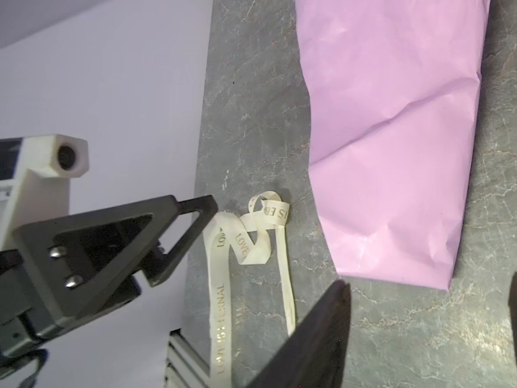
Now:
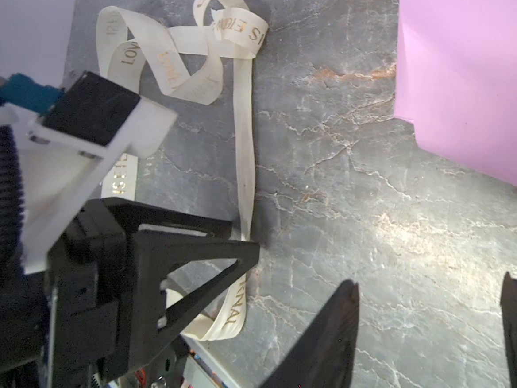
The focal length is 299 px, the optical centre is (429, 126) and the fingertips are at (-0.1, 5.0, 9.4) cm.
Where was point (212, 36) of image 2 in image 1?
[262, 217]
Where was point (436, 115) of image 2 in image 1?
[345, 257]
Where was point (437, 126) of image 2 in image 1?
[350, 262]
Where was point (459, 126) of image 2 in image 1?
[361, 260]
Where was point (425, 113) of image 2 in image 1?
[339, 258]
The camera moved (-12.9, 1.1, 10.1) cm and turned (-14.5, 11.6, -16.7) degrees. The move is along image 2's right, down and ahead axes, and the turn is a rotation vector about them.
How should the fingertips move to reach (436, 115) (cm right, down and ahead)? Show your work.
Match in image 1: (345, 257)
Lens distortion: small
With the camera's turn undone = (345, 257) rotated by (14.5, -11.6, 16.7) degrees = (258, 144)
Shift in x = 258 - 436 = -178 px
Pixels from centre = 258 - 429 = -171 px
Depth = (focal length * move right - pixels from centre * move ahead) / shift = (299 * (-12.9) - (-171) * 10.1) / (-178) = (-3857.1 - (-1727.1)) / (-178) = -2130 / (-178) = 12.0 cm
Right of the camera = (x - centre x) * depth / focal length = (436 - 429) * 12.0 / 299 = 0.3 cm
Down from the camera = (y - centre y) * depth / focal length = (115 - 126) * 12.0 / 299 = -0.4 cm
Offset = (right, down, depth) - fingertips = (0.3, -0.4, 12.0) - (-0.1, 5.0, 9.4) = (0.4, -5.4, 2.6) cm
If I closed now, would that point be between the fingertips? no
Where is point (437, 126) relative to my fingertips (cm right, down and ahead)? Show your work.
Match in image 1: (350, 262)
Lens distortion: small
With the camera's turn undone = (350, 262) rotated by (14.5, -11.6, 16.7) degrees = (263, 150)
Shift in x = 263 - 437 = -174 px
Pixels from centre = 263 - 429 = -166 px
Depth = (focal length * move right - pixels from centre * move ahead) / shift = (299 * (-12.9) - (-166) * 10.1) / (-174) = (-3857.1 - (-1676.6)) / (-174) = -2180.5 / (-174) = 12.5 cm
Right of the camera = (x - centre x) * depth / focal length = (437 - 429) * 12.5 / 299 = 0.3 cm
Down from the camera = (y - centre y) * depth / focal length = (126 - 126) * 12.5 / 299 = 0.0 cm
Offset = (right, down, depth) - fingertips = (0.3, 0.0, 12.5) - (-0.1, 5.0, 9.4) = (0.4, -5.0, 3.1) cm
If I closed now, would that point be between the fingertips? no
